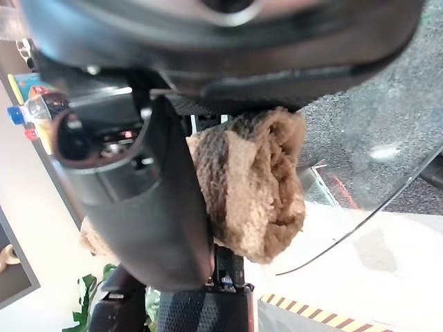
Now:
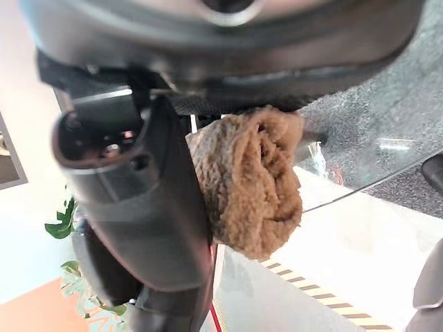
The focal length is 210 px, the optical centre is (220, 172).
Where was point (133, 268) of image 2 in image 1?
on the gripper
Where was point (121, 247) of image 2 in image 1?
on the gripper
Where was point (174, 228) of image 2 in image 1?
on the gripper
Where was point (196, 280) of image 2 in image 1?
on the gripper
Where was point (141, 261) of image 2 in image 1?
on the gripper
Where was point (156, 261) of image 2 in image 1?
on the gripper
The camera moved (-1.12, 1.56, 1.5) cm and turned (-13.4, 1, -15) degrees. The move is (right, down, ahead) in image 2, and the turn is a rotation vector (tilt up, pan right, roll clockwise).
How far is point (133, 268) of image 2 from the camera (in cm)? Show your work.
Same point in image 1: it moves with the camera, so can't triangulate
Estimated depth ~ 8.3 cm
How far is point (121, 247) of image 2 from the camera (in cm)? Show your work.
Same point in image 1: it moves with the camera, so can't triangulate
Estimated depth ~ 7.5 cm
